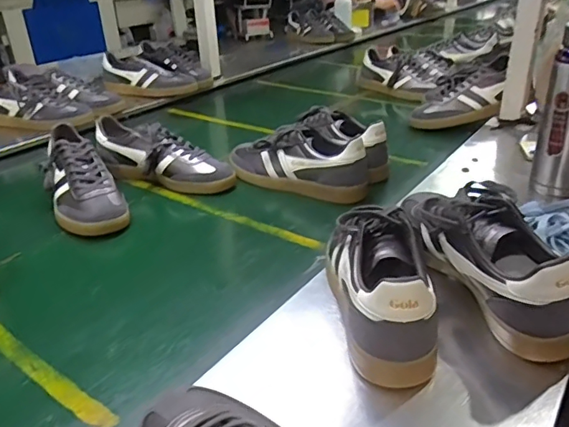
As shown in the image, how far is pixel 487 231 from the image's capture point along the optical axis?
0.48m

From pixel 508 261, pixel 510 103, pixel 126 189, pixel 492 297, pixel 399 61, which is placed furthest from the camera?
pixel 399 61

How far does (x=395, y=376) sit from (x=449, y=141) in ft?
2.42

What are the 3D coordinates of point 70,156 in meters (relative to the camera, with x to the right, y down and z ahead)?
(-0.340, -0.091, 0.778)

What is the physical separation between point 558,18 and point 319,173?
1.12 meters

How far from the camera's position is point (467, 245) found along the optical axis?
0.47 m

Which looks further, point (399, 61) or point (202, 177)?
point (399, 61)

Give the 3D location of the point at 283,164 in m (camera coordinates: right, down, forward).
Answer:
(-0.002, -0.083, 0.833)

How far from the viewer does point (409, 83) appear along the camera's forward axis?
1.38 metres

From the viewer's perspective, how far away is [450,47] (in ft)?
5.40

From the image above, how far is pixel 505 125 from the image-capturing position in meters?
1.02

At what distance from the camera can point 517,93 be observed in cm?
100.4

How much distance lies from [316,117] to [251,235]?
30.0cm

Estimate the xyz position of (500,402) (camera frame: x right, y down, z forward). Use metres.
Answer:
(0.208, 0.182, 0.471)

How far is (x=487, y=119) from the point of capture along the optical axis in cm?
106.5

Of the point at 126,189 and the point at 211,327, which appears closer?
the point at 211,327

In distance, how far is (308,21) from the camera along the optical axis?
210.8cm

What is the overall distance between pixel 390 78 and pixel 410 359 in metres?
1.13

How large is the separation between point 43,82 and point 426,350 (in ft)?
3.57

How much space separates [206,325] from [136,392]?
0.11m

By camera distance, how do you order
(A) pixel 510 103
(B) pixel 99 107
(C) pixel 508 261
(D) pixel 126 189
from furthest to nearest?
(B) pixel 99 107 → (A) pixel 510 103 → (D) pixel 126 189 → (C) pixel 508 261

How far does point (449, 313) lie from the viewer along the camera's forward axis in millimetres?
514
